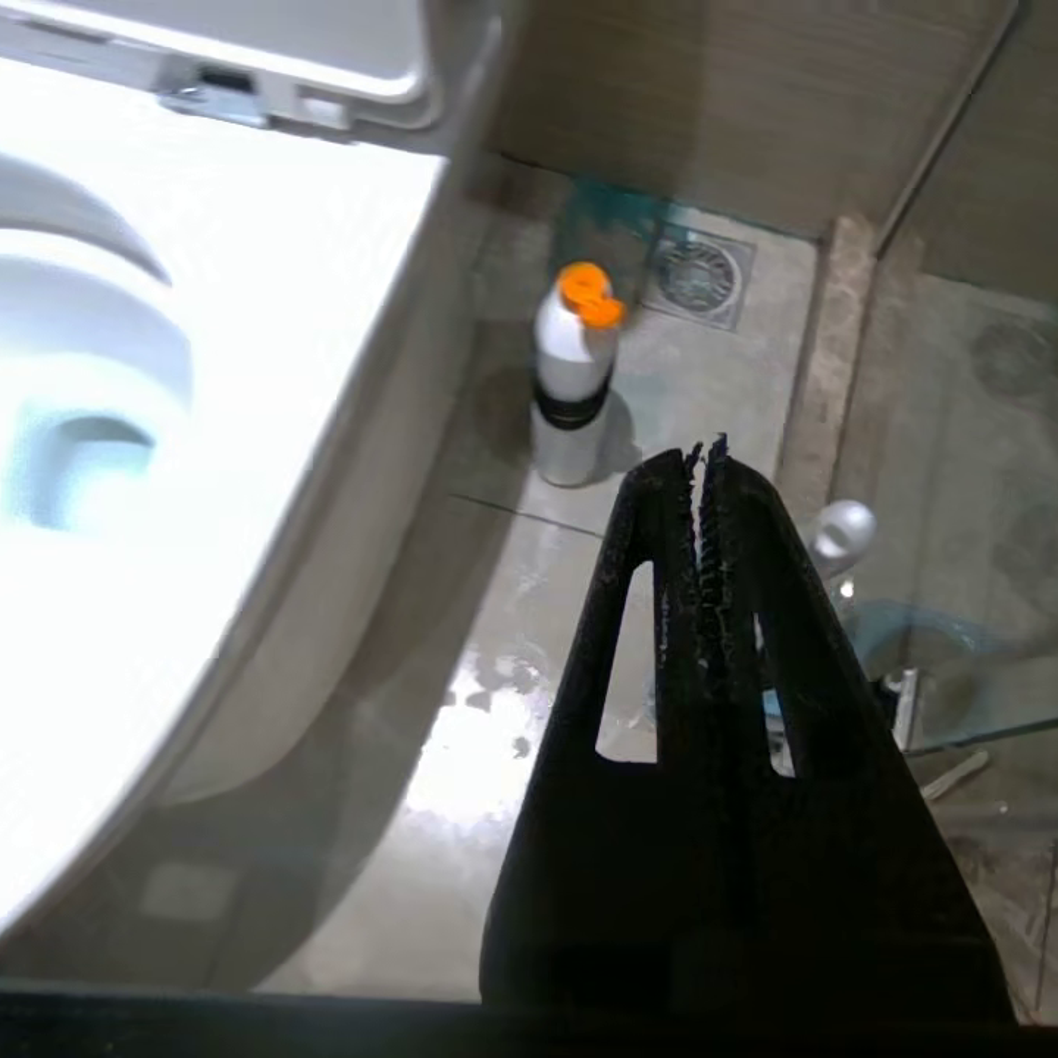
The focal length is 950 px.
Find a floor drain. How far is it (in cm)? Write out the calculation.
Position in the image: (703, 262)
Edge pixels: (652, 263), (744, 289)
Size in pixels = √((744 - 652)² + (289 - 263)²) = 96 px
Actual size ≈ 9.5 cm
Depth = focal length · actual size / size in pixels = 950 · 9.5 / 96 = 94.0 cm
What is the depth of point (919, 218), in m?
0.840
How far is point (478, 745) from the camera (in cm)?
78.6
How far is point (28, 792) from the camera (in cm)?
36.4
